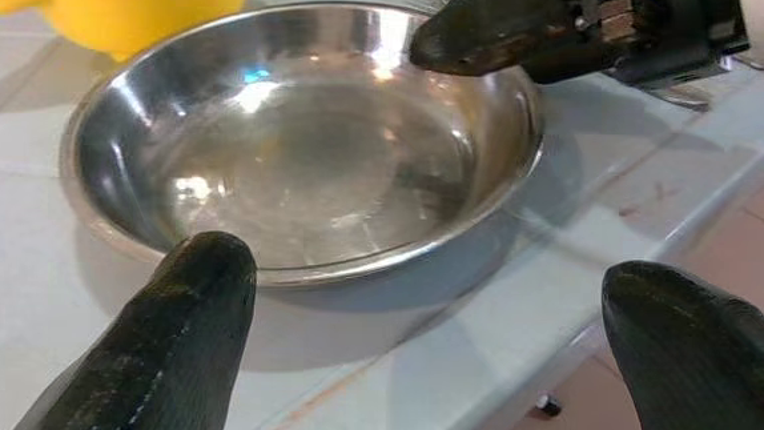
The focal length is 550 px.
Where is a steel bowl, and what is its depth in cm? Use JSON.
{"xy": [284, 127], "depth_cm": 22.8}
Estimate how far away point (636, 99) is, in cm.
23.8
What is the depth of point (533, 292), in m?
0.169
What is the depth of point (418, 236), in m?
0.189
